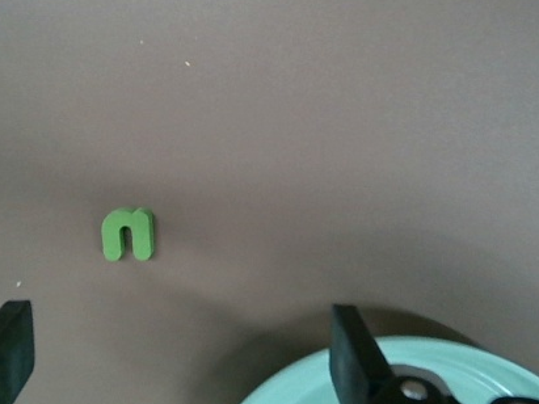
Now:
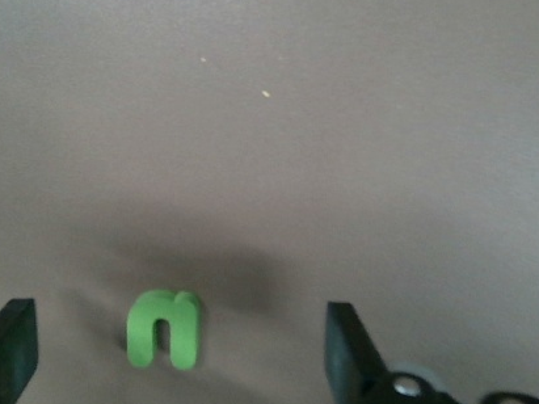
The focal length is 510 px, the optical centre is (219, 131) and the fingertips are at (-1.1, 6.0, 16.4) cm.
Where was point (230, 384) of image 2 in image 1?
[177, 270]
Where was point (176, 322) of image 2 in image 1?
[135, 228]
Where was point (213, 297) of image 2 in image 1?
[163, 210]
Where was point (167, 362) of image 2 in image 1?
[130, 255]
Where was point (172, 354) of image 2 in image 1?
[134, 250]
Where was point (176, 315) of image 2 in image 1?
[135, 223]
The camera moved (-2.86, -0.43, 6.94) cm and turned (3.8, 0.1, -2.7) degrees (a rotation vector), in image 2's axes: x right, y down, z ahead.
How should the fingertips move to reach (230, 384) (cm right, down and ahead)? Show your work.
Same point in image 1: (177, 270)
Lens distortion: small
With the camera's turn undone = (177, 270) rotated by (-3.8, -0.1, 2.7) degrees = (168, 305)
Shift in y = 305 - 384 = -79 px
Pixels from centre = 305 - 131 = 174 px
Depth = (focal length * move down - pixels from centre * move ahead) / shift = (510 * (-0.43) - 174 * 6.94) / (-79) = (-219.3 - 1207.56) / (-79) = -1426.86 / (-79) = 18.1 cm
Right of the camera = (x - centre x) * depth / focal length = (230 - 219) * 18.1 / 510 = 0.4 cm
Down from the camera = (y - centre y) * depth / focal length = (384 - 131) * 18.1 / 510 = 9.0 cm
From the fingertips = (right, down, depth) - fingertips = (0.4, 9.0, 18.1) - (-1.1, 6.0, 16.4) = (1.5, 3.0, 1.7) cm
Would the fingertips close on that exact spot? no
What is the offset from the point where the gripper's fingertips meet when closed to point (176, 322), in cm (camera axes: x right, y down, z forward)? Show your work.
Same point in image 1: (135, 228)
Lens distortion: small
With the camera's turn undone = (135, 228) rotated by (-3.8, -0.1, 2.7) degrees = (127, 259)
Shift in y = 259 - 322 = -63 px
Pixels from centre = 259 - 131 = 128 px
Depth = (focal length * move down - pixels from centre * move ahead) / shift = (510 * (-0.43) - 128 * 6.94) / (-63) = (-219.3 - 888.32) / (-63) = -1107.62 / (-63) = 17.6 cm
Right of the camera = (x - centre x) * depth / focal length = (176 - 219) * 17.6 / 510 = -1.5 cm
Down from the camera = (y - centre y) * depth / focal length = (322 - 131) * 17.6 / 510 = 6.6 cm
From the fingertips = (right, down, depth) - fingertips = (-1.5, 6.6, 17.6) - (-1.1, 6.0, 16.4) = (-0.4, 0.6, 1.2) cm
Would the fingertips close on that exact spot? maybe
